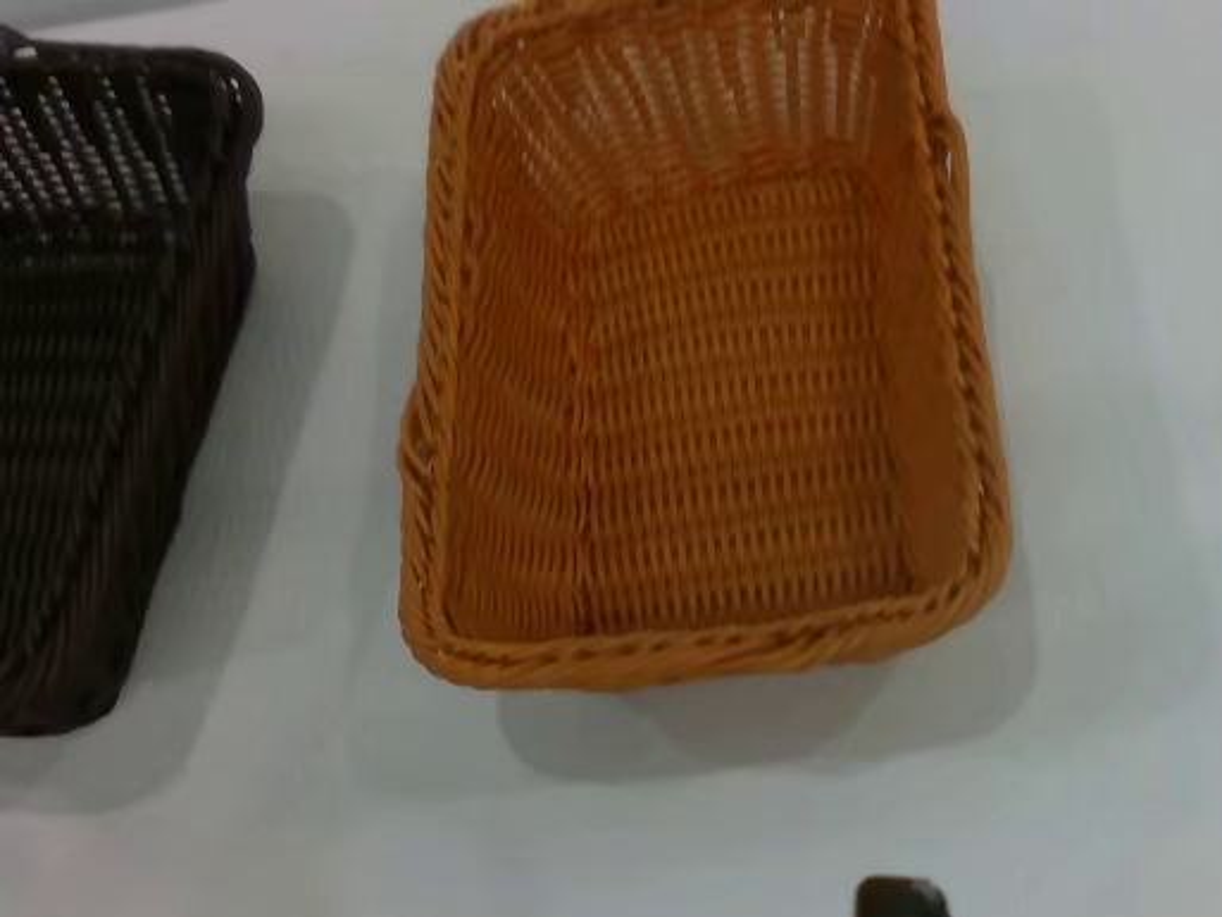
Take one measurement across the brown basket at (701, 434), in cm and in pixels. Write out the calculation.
Real span ~ 19.8 cm
Opposite edges: (422, 344), (982, 344)
Apparent span = 982 - 422 = 560 px
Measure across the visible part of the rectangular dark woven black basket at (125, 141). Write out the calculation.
Real span ~ 26.0 cm
Opposite edges: (131, 48), (131, 665)
Apparent span = 665 - 48 = 617 px
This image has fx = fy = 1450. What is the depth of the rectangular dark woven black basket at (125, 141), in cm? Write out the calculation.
Distance = focal length * real span / apparent span = 1450 * 26.0 / 617 = 61.1 cm
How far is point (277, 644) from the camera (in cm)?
57.2
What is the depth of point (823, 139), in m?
0.613
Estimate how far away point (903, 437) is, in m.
0.537
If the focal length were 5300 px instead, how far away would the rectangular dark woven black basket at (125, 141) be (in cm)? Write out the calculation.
Distance = focal length * real span / apparent span = 5300 * 26.0 / 617 = 223.3 cm
